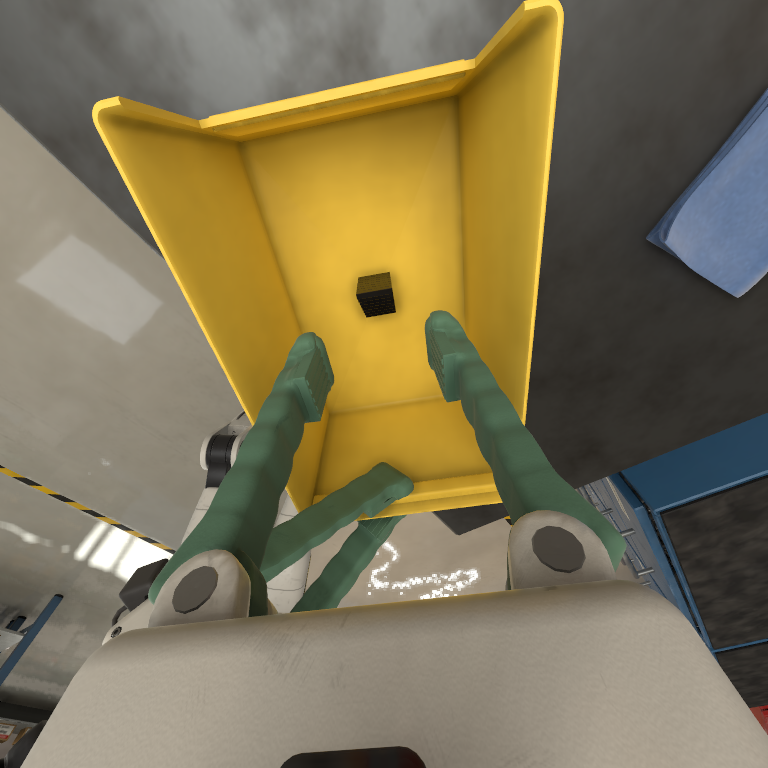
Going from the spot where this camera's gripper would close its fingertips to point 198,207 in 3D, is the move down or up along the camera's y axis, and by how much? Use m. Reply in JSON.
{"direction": "up", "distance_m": 0.065}

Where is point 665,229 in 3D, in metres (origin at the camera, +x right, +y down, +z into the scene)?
(0.204, -0.112, 0.238)

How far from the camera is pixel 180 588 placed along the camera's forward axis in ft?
0.231

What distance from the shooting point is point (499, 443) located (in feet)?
0.312

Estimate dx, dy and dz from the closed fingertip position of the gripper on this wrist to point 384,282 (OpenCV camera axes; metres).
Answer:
(0.004, -0.055, 0.058)

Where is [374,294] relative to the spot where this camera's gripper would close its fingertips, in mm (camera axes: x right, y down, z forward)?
(-3, -43, 47)

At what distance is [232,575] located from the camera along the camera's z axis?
72 millimetres

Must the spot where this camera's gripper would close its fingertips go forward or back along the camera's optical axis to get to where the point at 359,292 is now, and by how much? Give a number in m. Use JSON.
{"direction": "forward", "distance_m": 0.048}

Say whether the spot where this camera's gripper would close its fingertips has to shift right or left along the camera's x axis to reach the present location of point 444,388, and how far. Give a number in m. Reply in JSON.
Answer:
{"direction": "right", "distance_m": 0.030}

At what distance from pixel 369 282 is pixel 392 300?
0.021 meters

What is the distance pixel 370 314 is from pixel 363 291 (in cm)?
3.9

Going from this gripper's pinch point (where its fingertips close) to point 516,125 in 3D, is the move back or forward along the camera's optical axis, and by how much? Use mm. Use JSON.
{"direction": "back", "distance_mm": 46}

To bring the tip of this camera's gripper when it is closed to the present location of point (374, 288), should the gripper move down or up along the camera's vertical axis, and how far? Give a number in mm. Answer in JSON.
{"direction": "up", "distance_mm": 48}

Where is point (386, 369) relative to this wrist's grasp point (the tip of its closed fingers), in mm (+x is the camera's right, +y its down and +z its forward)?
(6, 4, 127)

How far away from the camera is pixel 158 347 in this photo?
122.5 cm

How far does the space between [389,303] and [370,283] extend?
20mm

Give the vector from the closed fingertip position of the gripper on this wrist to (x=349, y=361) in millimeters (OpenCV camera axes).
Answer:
(-28, -3, 122)

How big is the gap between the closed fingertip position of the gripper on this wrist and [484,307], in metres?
0.086

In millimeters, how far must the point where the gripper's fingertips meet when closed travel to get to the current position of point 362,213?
117

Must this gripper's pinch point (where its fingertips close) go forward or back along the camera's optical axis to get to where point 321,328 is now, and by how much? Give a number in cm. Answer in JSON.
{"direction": "forward", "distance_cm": 10.3}
